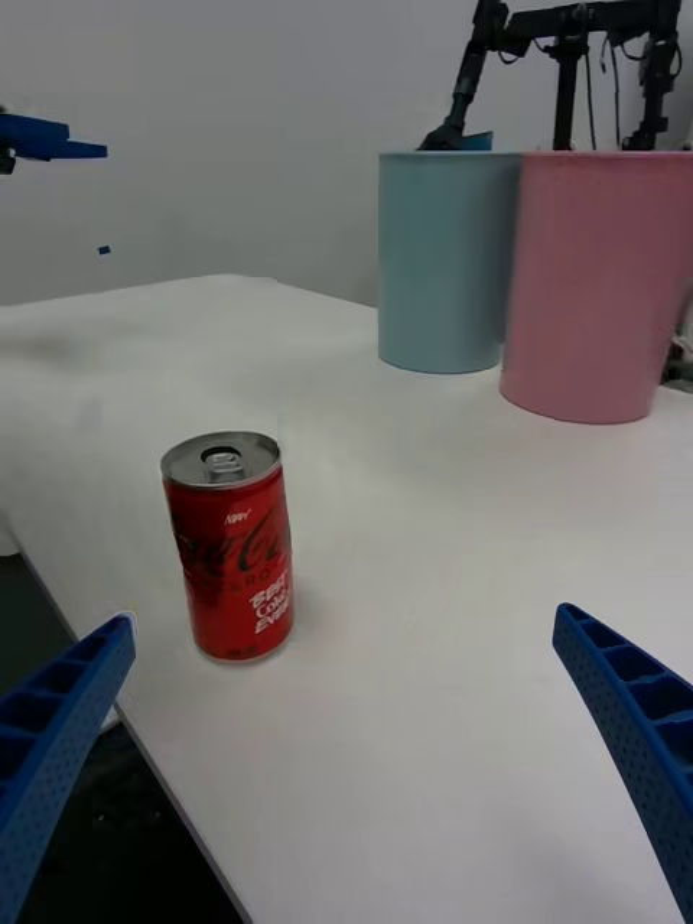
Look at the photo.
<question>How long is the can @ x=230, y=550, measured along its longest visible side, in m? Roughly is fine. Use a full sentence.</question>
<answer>End to end, the can @ x=230, y=550 spans about 0.11 meters.</answer>
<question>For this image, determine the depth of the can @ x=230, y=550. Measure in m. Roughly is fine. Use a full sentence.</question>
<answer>The estimated depth of the can @ x=230, y=550 from the camera is 0.24 meters.</answer>
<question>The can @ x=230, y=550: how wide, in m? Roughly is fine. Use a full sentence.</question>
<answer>To fit around the can @ x=230, y=550, the fingers should spread 0.05 meters.</answer>
